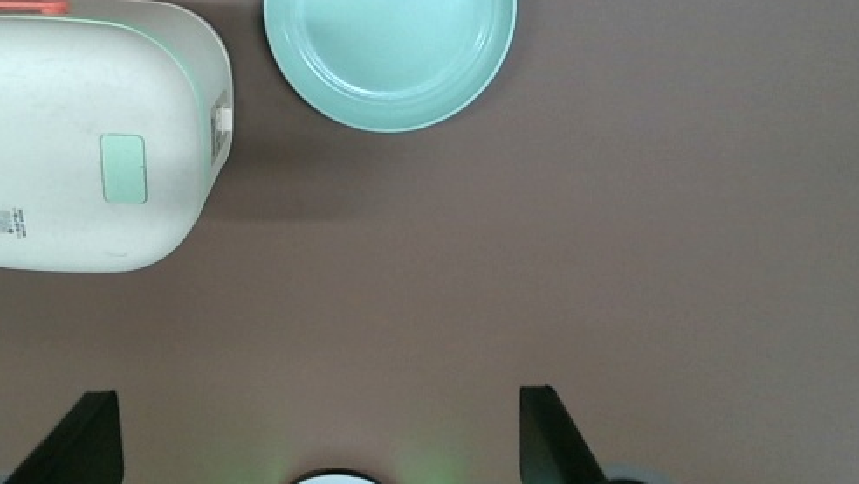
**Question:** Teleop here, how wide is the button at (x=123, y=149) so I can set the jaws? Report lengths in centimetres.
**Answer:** 2.6 cm.

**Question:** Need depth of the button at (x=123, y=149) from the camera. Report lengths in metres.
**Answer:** 0.399 m.

